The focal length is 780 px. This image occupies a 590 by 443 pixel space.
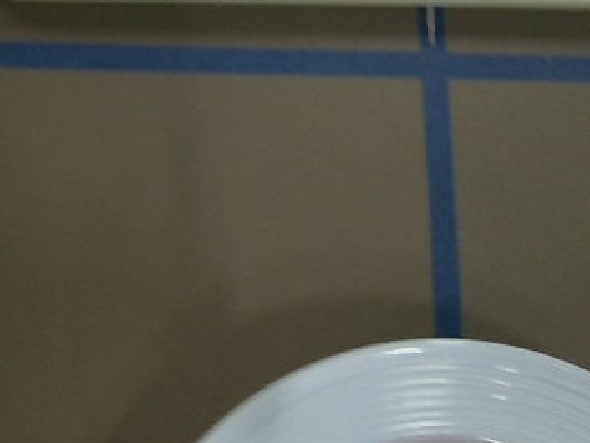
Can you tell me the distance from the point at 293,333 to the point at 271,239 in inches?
1.35

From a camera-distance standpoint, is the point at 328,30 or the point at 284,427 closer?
the point at 284,427

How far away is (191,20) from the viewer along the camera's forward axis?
11.58 inches

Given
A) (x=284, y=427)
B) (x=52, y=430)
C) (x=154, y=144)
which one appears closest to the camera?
(x=284, y=427)

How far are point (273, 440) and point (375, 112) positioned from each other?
0.13 meters

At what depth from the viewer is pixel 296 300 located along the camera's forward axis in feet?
0.92

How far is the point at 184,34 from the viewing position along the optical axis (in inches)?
11.53

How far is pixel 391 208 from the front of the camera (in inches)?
11.40

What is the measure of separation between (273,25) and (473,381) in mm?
149

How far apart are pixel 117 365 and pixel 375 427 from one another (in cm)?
9.0

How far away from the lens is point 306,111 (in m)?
0.29

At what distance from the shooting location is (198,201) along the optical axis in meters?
0.28

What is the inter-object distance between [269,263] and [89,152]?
78 millimetres

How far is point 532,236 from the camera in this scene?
294 mm

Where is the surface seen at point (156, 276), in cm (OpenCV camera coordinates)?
(-5.0, 2.0, 27.5)

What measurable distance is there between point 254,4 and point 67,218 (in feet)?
0.35

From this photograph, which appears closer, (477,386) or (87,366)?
(477,386)

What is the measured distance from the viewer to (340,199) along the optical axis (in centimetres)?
28.8

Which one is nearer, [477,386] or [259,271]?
[477,386]

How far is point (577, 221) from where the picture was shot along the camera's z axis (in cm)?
29.7

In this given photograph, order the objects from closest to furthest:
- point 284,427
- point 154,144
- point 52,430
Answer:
point 284,427 → point 52,430 → point 154,144

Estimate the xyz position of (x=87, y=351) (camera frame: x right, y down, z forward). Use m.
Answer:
(-0.072, 0.046, 0.266)

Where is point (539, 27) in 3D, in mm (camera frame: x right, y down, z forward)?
(94, -75, 308)
